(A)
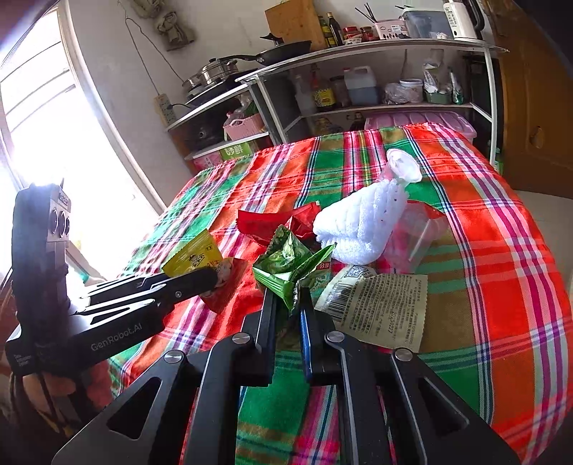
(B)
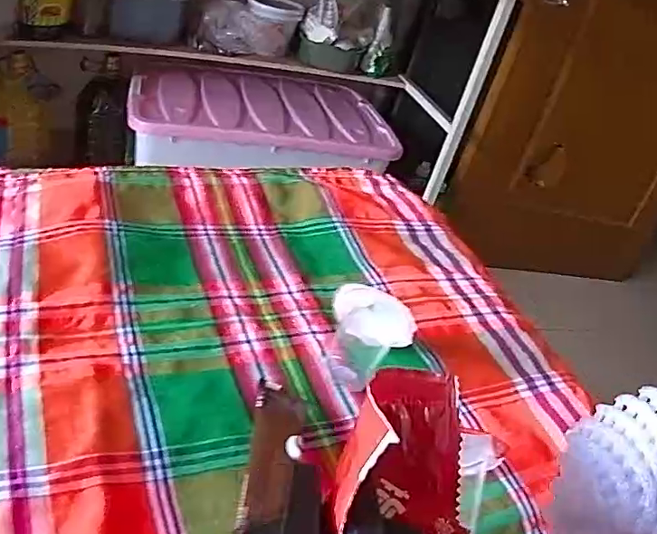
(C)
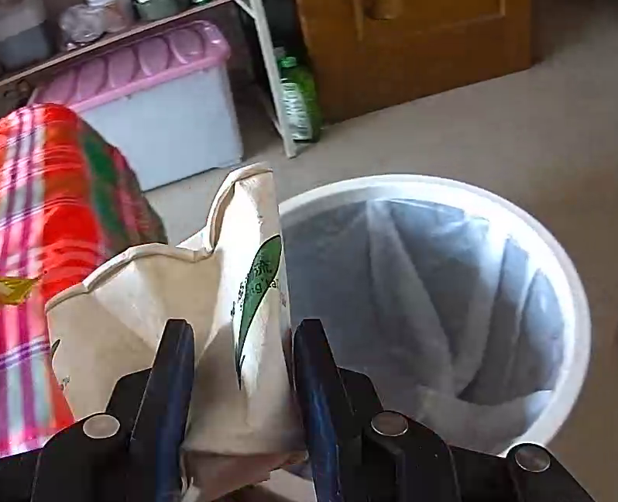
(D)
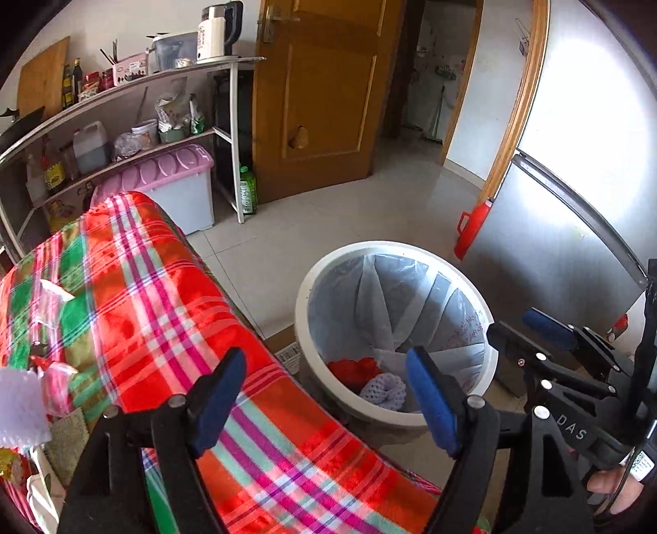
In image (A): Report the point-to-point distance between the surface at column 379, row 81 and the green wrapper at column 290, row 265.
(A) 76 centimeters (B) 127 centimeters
B
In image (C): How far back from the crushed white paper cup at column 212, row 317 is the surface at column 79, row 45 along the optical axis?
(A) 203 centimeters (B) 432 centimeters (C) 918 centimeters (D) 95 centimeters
D
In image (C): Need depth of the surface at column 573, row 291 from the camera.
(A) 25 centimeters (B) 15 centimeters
A
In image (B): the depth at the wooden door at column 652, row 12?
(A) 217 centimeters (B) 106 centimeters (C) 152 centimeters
B
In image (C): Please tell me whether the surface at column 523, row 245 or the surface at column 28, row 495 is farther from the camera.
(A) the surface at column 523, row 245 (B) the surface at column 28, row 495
A
